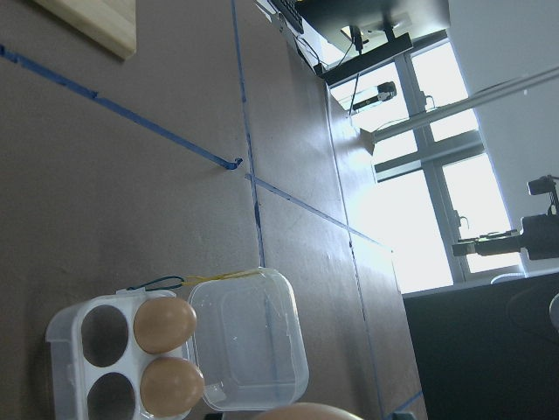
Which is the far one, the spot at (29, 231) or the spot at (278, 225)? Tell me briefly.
The spot at (278, 225).
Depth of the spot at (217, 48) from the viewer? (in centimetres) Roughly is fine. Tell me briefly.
61 centimetres or so.
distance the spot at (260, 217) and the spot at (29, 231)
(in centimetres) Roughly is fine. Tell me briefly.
Looks like 34 centimetres.
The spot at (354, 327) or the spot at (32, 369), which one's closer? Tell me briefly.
The spot at (32, 369) is closer.
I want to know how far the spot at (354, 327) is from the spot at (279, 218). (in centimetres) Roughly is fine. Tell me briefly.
They're about 31 centimetres apart.
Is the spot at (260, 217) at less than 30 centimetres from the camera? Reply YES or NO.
NO.
